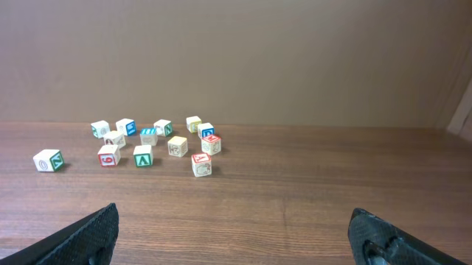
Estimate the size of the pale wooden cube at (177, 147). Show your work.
Actual size ≈ 4.1 cm
Edge pixels: (177, 136), (177, 156)
Size in pixels = 156 - 136 = 20 px
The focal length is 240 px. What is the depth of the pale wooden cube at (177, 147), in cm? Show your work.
Distance = focal length * actual size / size in pixels = 240 * 4.1 / 20 = 49.2 cm
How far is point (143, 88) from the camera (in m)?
0.60
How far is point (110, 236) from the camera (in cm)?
8.9
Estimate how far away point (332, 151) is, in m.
0.52
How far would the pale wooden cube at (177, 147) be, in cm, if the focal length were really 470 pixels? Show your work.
Distance = focal length * actual size / size in pixels = 470 * 4.1 / 20 = 96.3 cm
